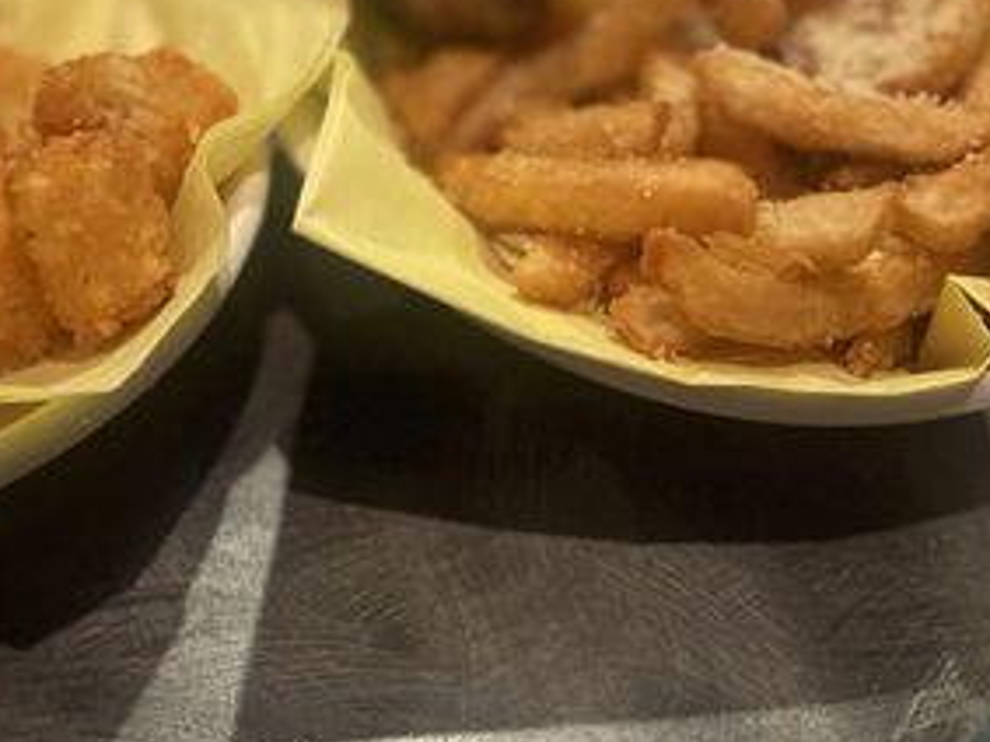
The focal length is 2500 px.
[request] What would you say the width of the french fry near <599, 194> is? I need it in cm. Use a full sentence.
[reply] The real width of the french fry near <599, 194> is roughly 1.4 centimetres.
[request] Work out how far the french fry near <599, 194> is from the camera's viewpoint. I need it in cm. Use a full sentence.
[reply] Relative to the camera, the french fry near <599, 194> sits at a depth of 46.9 centimetres.
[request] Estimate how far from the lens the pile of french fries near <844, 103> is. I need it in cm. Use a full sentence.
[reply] In this image, the depth of the pile of french fries near <844, 103> is roughly 48.1 centimetres.
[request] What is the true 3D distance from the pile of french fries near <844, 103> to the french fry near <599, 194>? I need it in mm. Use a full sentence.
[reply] The pile of french fries near <844, 103> and the french fry near <599, 194> sit about 53 millimetres from each other.
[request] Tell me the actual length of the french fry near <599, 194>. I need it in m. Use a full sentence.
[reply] In real life, the french fry near <599, 194> is about 0.059 metres long.
